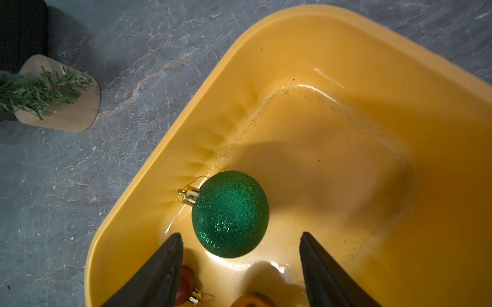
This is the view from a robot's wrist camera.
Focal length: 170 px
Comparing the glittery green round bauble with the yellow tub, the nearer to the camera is the glittery green round bauble.
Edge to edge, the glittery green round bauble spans 5.1 cm.
